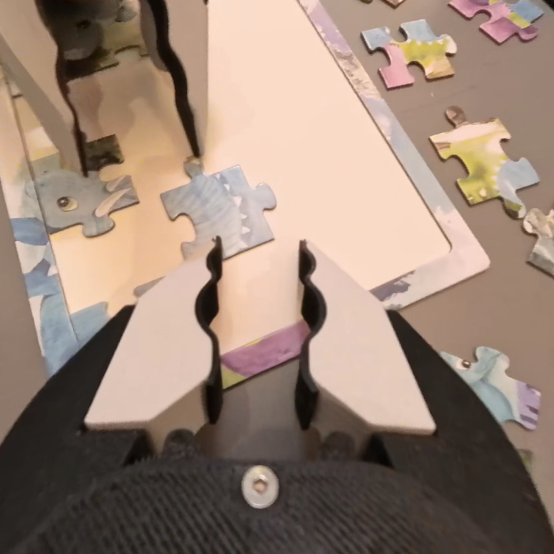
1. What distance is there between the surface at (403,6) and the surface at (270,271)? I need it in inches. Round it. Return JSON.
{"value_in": 8}
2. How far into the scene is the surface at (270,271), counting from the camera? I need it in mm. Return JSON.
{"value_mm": 156}
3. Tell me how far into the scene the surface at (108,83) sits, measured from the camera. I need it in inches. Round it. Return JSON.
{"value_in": 7}
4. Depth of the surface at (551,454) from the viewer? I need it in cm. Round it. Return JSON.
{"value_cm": 14}
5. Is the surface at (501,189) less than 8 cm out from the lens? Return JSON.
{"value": false}
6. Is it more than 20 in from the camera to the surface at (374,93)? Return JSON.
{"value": false}
